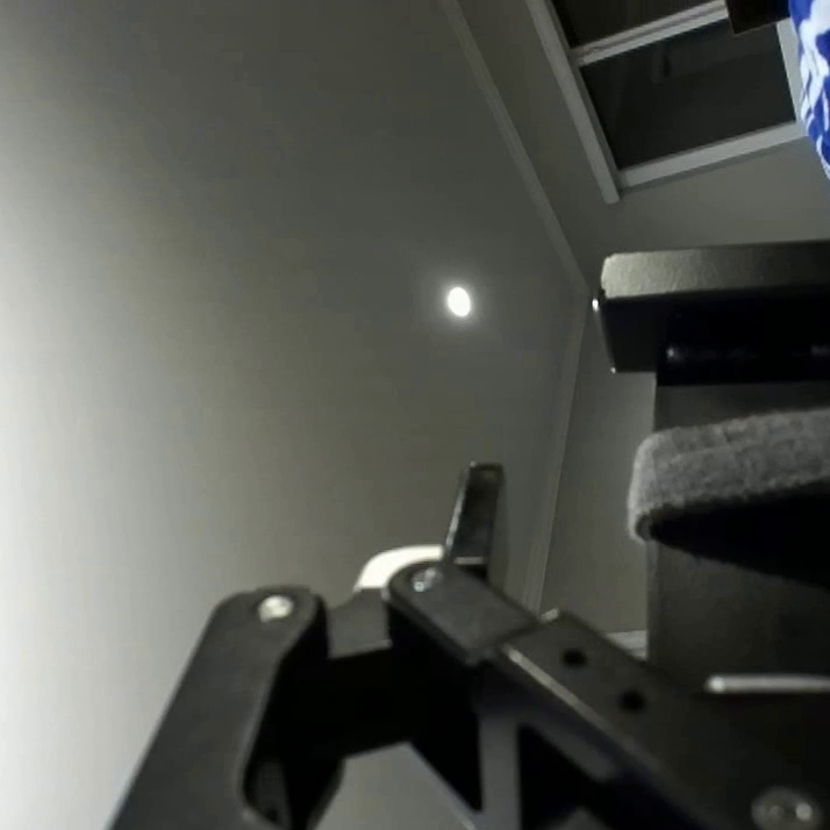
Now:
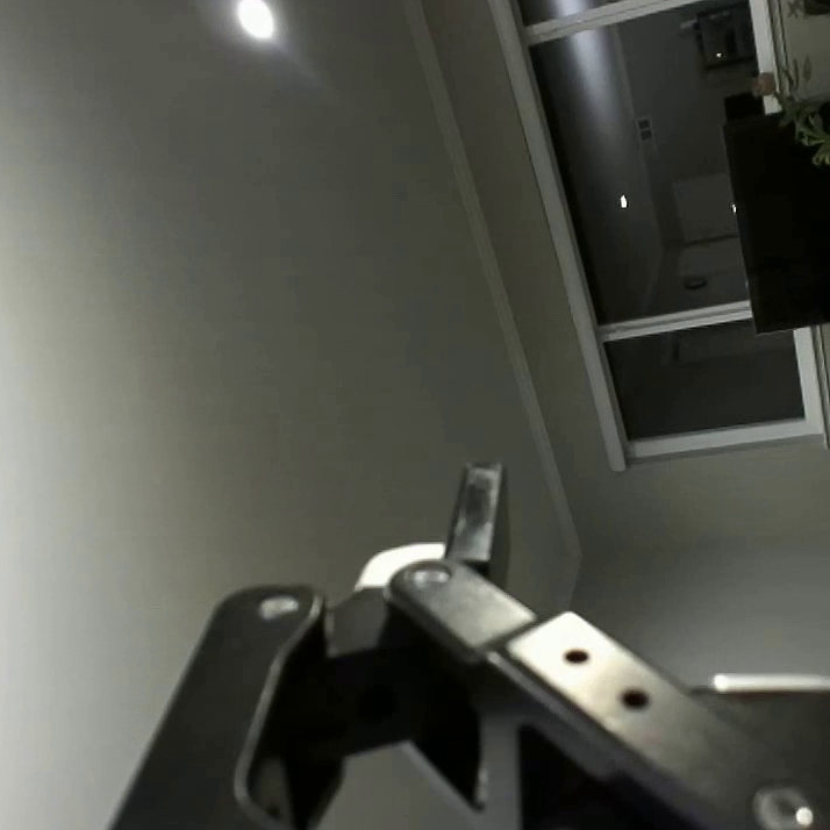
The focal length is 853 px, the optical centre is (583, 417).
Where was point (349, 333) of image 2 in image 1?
[307, 95]
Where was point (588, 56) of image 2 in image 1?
out of view
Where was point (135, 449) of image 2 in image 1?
[120, 242]
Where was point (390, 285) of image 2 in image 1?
[340, 36]
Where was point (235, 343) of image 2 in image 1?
[191, 123]
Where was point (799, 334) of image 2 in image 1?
[781, 28]
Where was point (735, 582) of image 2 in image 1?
hidden
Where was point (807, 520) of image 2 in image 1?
[805, 227]
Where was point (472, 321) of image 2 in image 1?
[437, 63]
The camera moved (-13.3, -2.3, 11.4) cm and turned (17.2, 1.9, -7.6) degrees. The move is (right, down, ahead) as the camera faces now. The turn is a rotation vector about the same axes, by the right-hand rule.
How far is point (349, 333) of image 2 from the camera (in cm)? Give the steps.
In image 1: (307, 95)
Lens distortion: small
Without the rotation = (307, 95) rotated by (-17.2, -1.9, 7.6) degrees = (322, 330)
Disparity in x = 322 - 349 = -27 px
Pixels from centre = 322 - 583 = -261 px
Depth = (focal length * move right - pixels from centre * move ahead) / disparity = (853 * (-13.3) - (-261) * 11.4) / (-27) = (-11344.9 - (-2975.4)) / (-27) = -8369.5 / (-27) = 310.0 cm
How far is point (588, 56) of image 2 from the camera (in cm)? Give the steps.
In image 1: out of view, so can't triangulate
Depth by eye ≈ 439.6 cm
